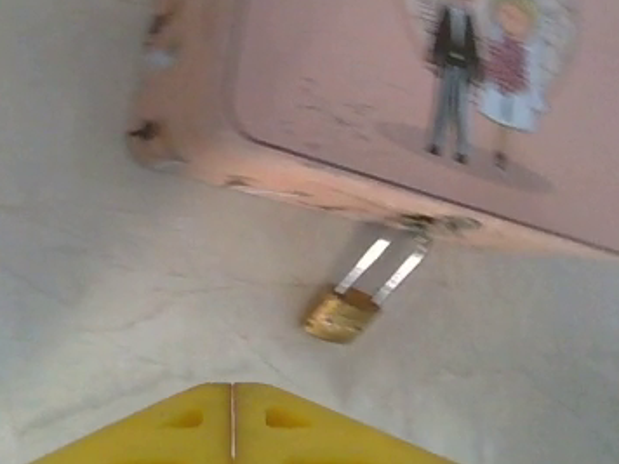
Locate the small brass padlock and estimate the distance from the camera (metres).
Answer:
(339, 311), 0.321 metres

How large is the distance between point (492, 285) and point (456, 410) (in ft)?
0.244

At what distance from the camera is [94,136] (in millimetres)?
273

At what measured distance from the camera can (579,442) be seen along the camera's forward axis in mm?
462

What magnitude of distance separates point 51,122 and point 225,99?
0.091 m

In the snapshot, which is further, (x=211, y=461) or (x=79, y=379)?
(x=79, y=379)

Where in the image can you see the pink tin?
[378, 23]

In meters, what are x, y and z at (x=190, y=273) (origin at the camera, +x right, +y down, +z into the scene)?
(-0.053, 0.018, 0.299)

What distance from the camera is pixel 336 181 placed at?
246 mm

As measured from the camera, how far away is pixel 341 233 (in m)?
0.350

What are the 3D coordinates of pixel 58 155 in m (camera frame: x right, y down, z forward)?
(-0.101, -0.030, 0.263)

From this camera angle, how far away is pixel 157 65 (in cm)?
26.8

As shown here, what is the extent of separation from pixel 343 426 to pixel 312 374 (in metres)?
0.263

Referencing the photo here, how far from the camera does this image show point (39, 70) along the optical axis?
258mm

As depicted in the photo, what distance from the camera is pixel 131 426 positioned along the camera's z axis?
0.255ft

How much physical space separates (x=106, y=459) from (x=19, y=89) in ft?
0.721

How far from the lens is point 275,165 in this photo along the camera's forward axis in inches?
9.07

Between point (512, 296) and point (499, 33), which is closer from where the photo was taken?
point (499, 33)

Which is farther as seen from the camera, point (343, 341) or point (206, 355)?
point (343, 341)
